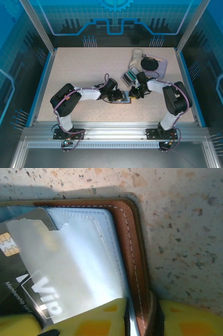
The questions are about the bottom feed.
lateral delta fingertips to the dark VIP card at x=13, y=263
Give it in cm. 6.8 left
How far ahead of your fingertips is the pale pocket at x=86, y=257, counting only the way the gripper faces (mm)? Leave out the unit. 9
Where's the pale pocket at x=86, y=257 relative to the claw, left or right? left
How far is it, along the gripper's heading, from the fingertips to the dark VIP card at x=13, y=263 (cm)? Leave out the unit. 1.7
